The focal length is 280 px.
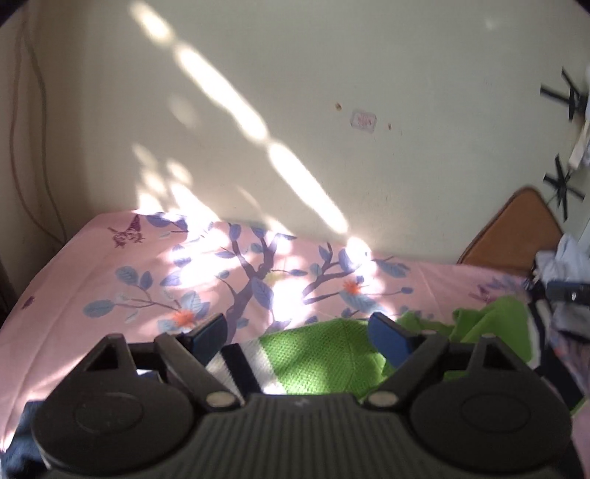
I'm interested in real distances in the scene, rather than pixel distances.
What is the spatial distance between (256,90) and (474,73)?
0.321 m

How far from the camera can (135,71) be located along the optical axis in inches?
10.41

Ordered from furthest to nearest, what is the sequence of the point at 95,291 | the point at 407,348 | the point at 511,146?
the point at 511,146, the point at 95,291, the point at 407,348

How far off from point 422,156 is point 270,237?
263 millimetres

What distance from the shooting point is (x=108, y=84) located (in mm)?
266

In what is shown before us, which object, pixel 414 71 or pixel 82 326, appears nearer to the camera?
pixel 82 326

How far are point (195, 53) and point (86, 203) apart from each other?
1.042ft

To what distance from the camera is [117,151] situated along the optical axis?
0.329 meters

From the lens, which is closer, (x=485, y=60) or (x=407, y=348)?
(x=407, y=348)

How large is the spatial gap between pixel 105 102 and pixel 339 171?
1.231 feet

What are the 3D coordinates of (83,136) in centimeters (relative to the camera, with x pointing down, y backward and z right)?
(-18.7, -30.4, -35.0)

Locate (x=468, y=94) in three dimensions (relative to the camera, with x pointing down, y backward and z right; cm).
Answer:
(-23.7, -30.0, 24.8)

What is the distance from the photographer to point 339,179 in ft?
1.266

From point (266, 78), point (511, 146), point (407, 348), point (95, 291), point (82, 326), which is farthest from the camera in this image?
point (511, 146)

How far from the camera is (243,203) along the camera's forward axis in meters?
0.402

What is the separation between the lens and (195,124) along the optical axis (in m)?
0.324

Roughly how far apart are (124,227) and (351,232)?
0.369 metres

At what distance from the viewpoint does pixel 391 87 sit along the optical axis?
0.304 m

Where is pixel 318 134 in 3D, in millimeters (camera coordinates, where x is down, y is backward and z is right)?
(-160, -345, 22)

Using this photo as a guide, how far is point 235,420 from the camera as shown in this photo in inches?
1.93

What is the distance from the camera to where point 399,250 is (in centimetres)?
46.6

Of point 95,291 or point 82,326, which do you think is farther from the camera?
point 95,291

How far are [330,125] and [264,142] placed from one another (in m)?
0.093
